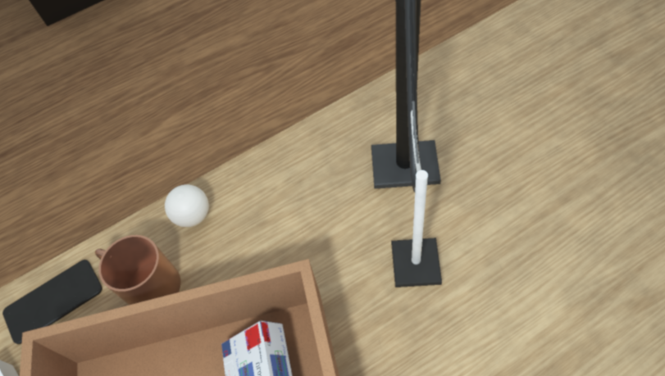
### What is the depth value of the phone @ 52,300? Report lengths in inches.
Approx. 33.9 inches.

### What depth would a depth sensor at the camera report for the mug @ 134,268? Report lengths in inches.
Approx. 34.3 inches.

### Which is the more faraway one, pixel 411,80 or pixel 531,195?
Pixel 531,195.

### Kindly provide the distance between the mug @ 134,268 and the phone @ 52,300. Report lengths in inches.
Approx. 5.2 inches.

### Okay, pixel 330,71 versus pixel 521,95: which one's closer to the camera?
Pixel 521,95.

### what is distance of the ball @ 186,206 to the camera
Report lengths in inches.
Approx. 34.0 inches.

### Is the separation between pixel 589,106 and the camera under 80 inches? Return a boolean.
True

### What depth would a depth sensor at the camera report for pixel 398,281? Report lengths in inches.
Approx. 32.0 inches.

